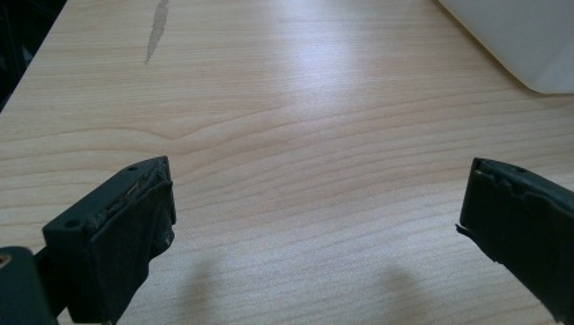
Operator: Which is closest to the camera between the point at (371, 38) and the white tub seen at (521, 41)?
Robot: the white tub seen at (521, 41)
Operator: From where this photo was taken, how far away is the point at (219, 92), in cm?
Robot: 17 cm
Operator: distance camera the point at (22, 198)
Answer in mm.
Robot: 124 mm
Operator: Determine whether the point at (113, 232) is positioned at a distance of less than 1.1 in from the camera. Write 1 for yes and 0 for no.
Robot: 0
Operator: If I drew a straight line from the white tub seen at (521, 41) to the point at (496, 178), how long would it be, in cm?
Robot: 15 cm
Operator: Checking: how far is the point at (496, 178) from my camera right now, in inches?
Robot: 3 in
